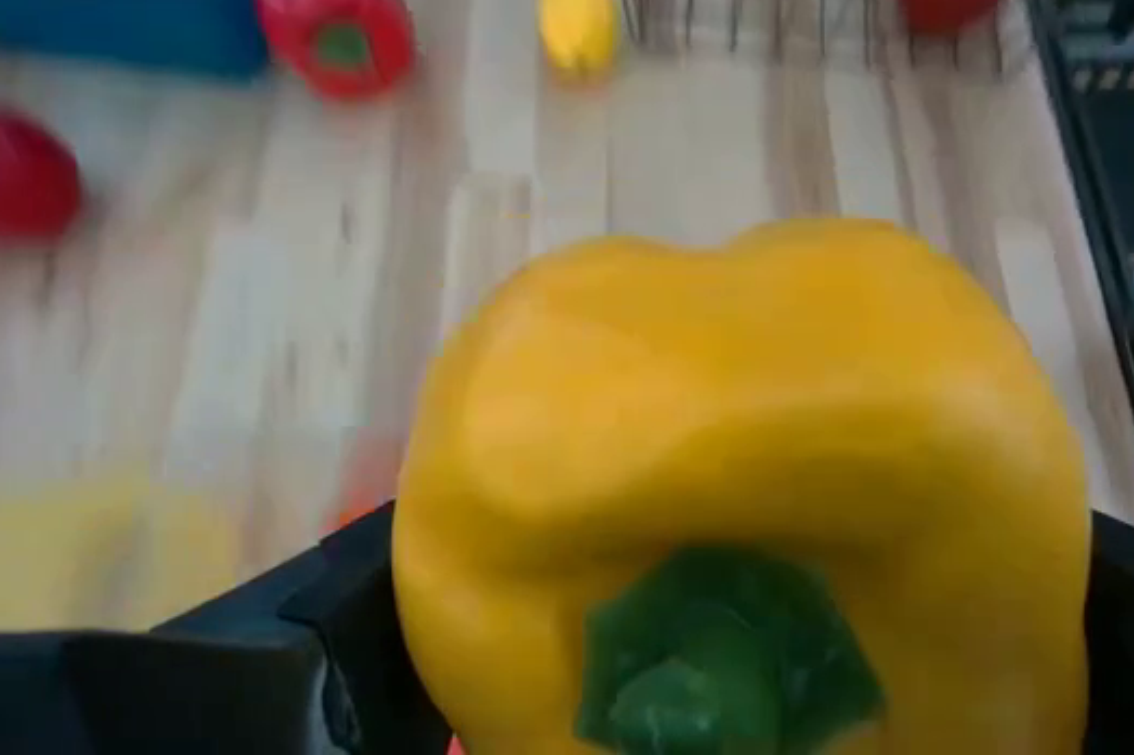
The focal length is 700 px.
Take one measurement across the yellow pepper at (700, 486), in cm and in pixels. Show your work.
Real span ≈ 7.0 cm
Edge pixels: (401, 486), (1085, 486)
Span in pixels = 1085 - 401 = 684 px
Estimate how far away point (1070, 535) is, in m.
0.067
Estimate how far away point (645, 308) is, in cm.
7.4
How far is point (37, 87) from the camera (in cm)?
41.1
